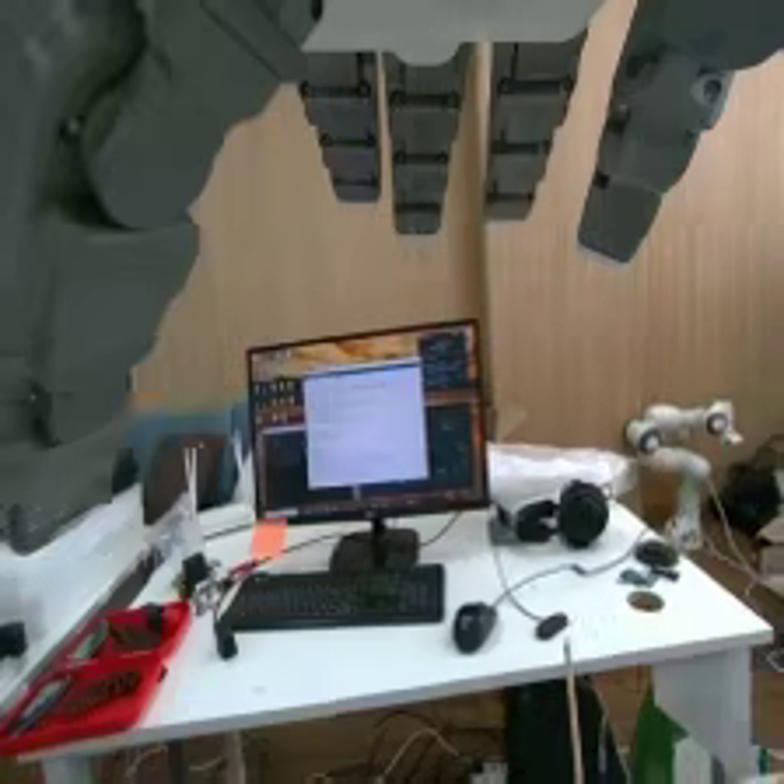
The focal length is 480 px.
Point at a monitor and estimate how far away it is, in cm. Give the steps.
Pixel: (376, 428)
Edges: (253, 454), (483, 437)
Size in pixels = sqrt((483 - 253)^2 + (454 - 437)^2) = 231 px
Physical size: about 51.6 cm
Depth = focal length * physical size / size in pixels = 480 * 51.6 / 231 = 107.2 cm
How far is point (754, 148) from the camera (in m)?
2.555
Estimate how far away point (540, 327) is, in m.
2.505
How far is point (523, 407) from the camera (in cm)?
251.6
